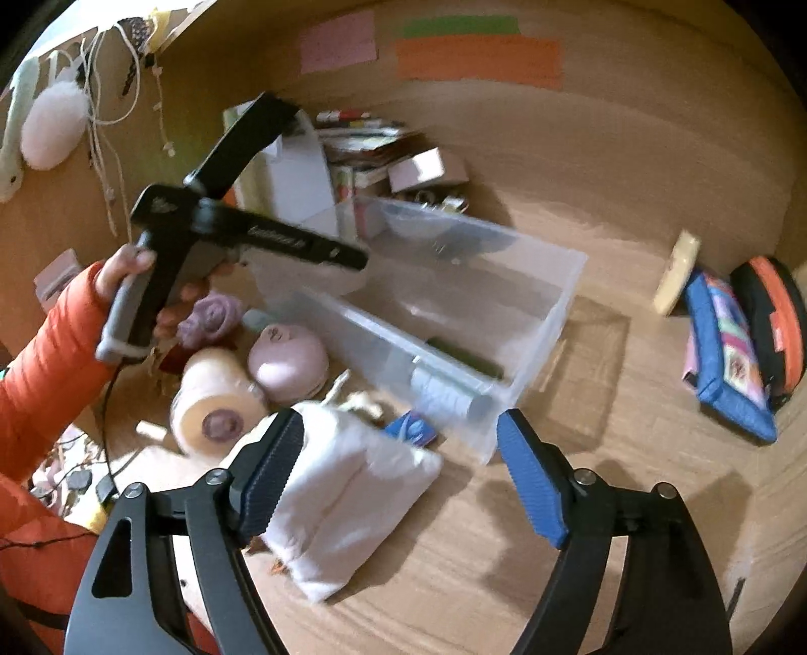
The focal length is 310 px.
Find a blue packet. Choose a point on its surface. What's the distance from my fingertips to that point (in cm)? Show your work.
Where the fingertips would meet: at (400, 421), depth ≈ 12.9 cm
Blue packet: at (411, 429), depth ≈ 19.8 cm
Ahead = object depth - fingertip depth = 19.8 - 12.9 = 6.9 cm
Right of the fingertips ≈ 0.8 cm
Down from the fingertips ≈ 2.5 cm
Straight-line distance = √(ahead² + right² + down²) = √(6.9² + 0.8² + 2.5²) = 7.4 cm
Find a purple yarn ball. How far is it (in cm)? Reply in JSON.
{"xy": [212, 315], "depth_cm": 27.3}
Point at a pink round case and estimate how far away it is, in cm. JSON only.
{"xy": [288, 361], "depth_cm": 20.9}
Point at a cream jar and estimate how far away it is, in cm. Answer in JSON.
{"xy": [212, 403], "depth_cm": 15.7}
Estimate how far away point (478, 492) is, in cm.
17.0
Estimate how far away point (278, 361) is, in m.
0.209
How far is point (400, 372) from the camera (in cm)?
19.1
